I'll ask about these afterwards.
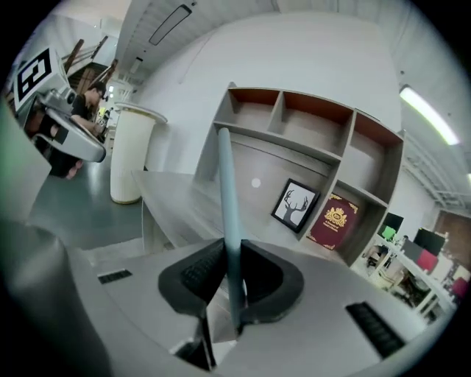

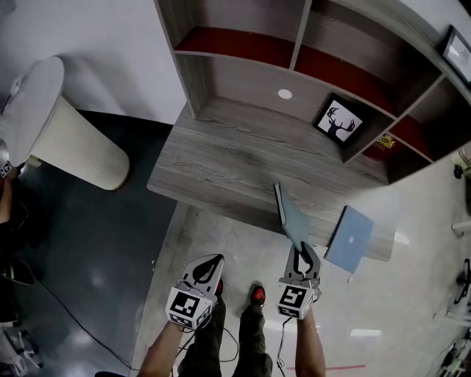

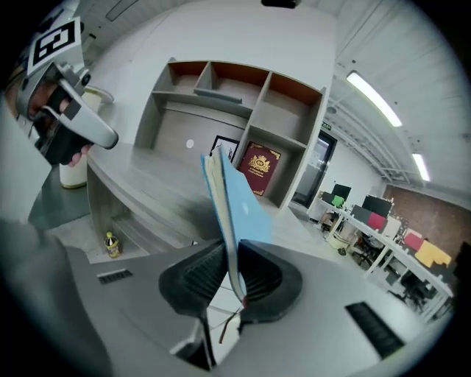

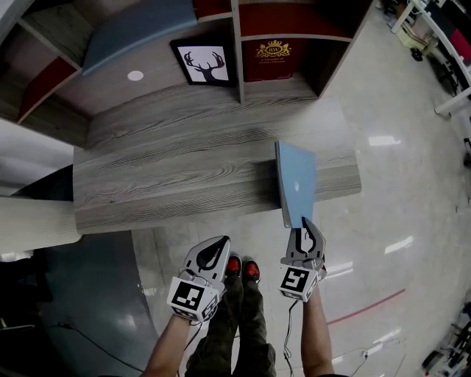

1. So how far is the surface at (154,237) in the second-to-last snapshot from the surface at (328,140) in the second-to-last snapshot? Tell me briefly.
About 167.4 inches, straight-line.
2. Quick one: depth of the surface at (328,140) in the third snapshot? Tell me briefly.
Its depth is about 105.2 inches.
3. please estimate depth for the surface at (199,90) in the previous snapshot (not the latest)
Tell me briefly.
I'd estimate 14.4 inches.
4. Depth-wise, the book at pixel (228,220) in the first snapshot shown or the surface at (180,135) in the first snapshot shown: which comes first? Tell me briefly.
The book at pixel (228,220) in the first snapshot shown is nearer.
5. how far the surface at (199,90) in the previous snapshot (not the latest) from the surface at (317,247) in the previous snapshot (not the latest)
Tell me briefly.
About 26.9 inches.
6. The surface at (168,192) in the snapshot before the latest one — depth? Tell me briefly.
Around 8.9 inches.
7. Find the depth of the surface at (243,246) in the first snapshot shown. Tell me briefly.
Its depth is about 3.7 inches.
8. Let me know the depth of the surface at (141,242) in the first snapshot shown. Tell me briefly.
It's 20.6 inches away.
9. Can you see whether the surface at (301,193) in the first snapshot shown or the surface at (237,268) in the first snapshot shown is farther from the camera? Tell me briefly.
The more distant is the surface at (301,193) in the first snapshot shown.
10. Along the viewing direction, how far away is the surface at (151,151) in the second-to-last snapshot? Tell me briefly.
Somewhere near 21.9 inches.
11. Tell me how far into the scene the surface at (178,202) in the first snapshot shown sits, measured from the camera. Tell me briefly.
I'd say 12.9 inches.
